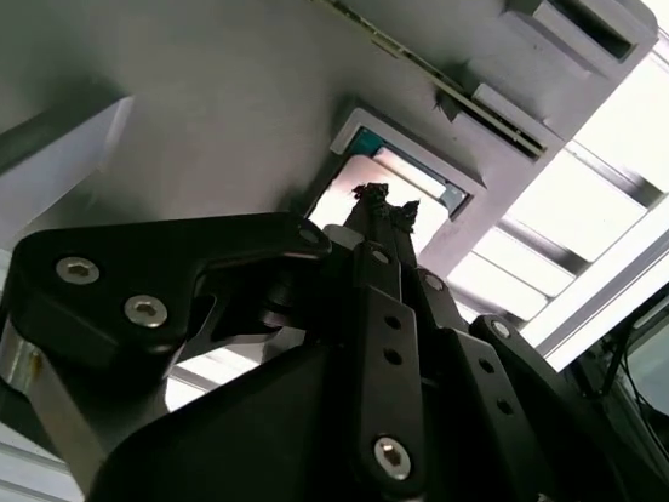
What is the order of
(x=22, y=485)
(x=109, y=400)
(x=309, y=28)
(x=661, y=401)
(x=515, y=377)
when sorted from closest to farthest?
(x=109, y=400) → (x=515, y=377) → (x=309, y=28) → (x=22, y=485) → (x=661, y=401)

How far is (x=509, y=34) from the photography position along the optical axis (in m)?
0.16

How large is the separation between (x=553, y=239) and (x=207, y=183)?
146 millimetres

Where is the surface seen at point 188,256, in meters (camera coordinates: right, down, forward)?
(-0.027, 0.001, 0.090)

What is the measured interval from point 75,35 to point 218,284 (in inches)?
4.70

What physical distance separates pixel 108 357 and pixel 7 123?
0.15 meters

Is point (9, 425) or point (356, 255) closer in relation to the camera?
point (9, 425)

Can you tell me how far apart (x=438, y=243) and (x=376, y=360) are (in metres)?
0.13

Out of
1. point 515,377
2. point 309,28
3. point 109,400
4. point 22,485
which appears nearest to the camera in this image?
point 109,400

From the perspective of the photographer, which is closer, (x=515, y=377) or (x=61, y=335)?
(x=61, y=335)

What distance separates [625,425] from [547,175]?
1.03 metres

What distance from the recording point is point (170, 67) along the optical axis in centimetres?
16.6

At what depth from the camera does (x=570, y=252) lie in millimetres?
210

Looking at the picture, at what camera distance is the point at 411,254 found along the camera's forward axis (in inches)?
5.54

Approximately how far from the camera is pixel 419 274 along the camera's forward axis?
125mm

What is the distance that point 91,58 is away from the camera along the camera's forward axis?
16.5cm

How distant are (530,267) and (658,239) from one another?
5.4 cm

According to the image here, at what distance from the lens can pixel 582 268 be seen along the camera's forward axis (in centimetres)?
21.4

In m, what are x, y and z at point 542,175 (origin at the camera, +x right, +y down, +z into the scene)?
(0.082, -0.030, 0.189)

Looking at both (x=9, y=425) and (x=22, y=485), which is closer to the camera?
(x=9, y=425)

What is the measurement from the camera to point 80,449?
6.6 cm

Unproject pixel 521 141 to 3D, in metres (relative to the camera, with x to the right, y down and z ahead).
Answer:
(0.057, -0.034, 0.147)

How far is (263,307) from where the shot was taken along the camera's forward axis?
0.11 metres
